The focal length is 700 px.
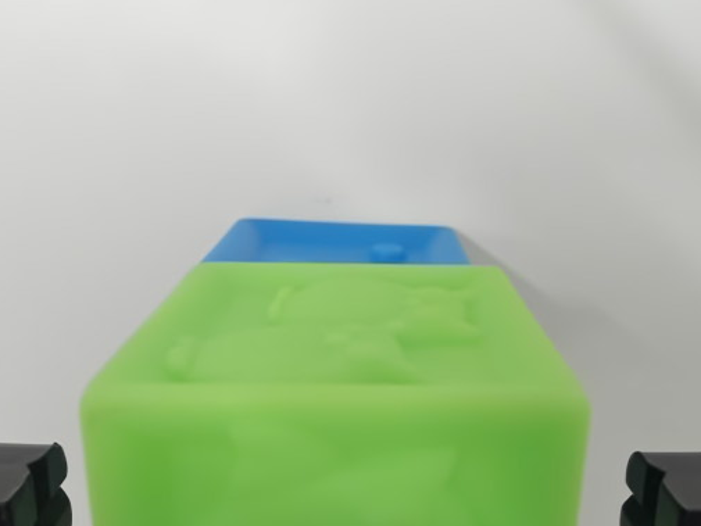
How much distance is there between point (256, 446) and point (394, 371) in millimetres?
18

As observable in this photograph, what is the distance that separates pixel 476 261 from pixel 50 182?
0.104 m

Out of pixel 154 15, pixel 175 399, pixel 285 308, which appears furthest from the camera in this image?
pixel 154 15

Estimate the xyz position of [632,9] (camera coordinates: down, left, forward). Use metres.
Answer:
(-0.057, -0.063, 0.159)

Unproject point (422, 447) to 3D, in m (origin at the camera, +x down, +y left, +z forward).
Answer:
(0.020, -0.008, 0.076)

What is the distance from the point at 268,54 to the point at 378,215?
0.045 metres

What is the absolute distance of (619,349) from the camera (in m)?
0.180

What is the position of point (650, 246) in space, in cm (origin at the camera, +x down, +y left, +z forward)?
(-0.4, -7.4, 17.3)

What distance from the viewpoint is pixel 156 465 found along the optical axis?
74 mm

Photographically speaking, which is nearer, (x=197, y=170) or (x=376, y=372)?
(x=376, y=372)

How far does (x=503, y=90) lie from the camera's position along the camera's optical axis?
0.537ft

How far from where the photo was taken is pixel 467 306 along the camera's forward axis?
0.104 meters

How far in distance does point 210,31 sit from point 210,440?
0.368ft

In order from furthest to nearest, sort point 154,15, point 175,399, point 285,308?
1. point 154,15
2. point 285,308
3. point 175,399

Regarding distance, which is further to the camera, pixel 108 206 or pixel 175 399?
pixel 108 206

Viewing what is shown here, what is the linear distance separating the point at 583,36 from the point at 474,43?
25 millimetres

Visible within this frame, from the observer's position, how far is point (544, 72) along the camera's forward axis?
0.533ft

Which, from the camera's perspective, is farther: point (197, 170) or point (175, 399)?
point (197, 170)

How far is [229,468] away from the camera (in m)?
0.076

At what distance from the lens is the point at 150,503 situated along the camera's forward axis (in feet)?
0.248

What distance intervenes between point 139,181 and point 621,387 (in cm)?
13.2

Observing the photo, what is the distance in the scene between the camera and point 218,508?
0.252 feet

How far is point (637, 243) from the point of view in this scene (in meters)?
0.173
